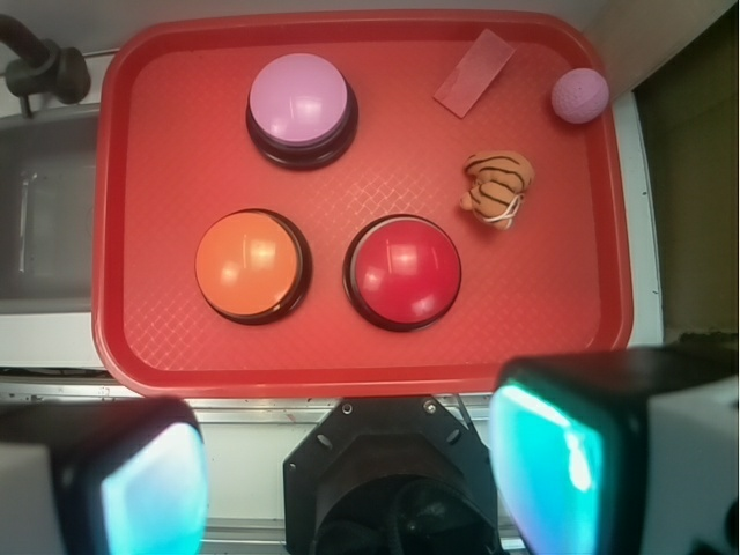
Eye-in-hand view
**Of the red button at (404, 272) and the spot at pixel (368, 110), which sits deeper in the scene?
(1) the spot at pixel (368, 110)
(2) the red button at (404, 272)**
1

**Estimate the true distance between the red button at (404, 272) and the spot at pixel (482, 39).
(1) 19.7 centimeters
(2) 130.6 centimeters
(3) 69.5 centimeters
(4) 37.0 centimeters**
1

**Compute the depth of the spot at pixel (482, 39) in camera coordinates.
(1) 28.7 centimeters
(2) 14.5 centimeters**
1

